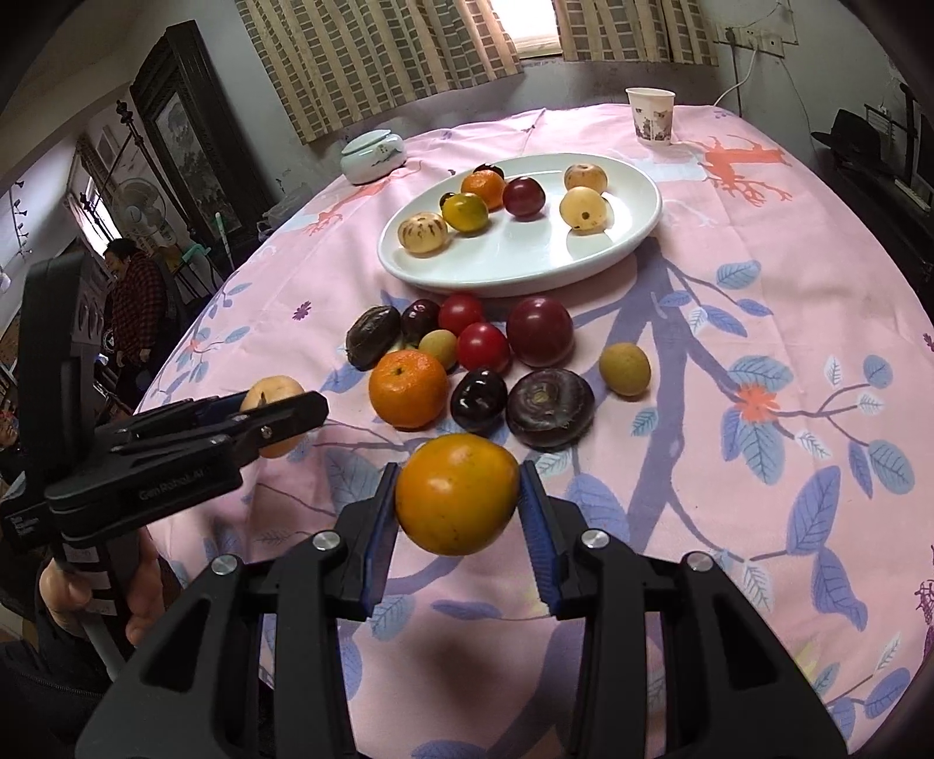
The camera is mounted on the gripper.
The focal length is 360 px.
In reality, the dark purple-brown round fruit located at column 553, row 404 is 43 mm wide.
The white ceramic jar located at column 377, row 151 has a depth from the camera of 565 mm.
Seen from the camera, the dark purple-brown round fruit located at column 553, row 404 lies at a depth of 163 mm.
